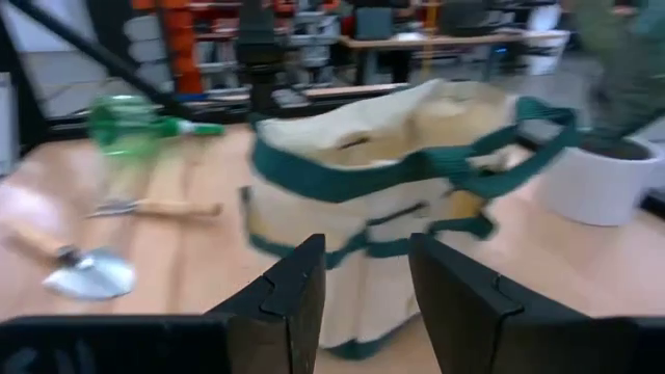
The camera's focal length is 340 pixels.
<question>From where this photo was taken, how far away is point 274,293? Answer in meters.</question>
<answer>0.066 meters</answer>
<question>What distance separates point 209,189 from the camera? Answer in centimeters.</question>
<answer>41.3 centimeters</answer>
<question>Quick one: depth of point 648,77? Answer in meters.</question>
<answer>0.282 meters</answer>
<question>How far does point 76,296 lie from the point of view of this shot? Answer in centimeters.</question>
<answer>26.7 centimeters</answer>
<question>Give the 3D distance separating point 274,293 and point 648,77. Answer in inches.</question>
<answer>14.5 inches</answer>
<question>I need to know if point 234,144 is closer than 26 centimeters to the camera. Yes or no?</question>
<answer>no</answer>
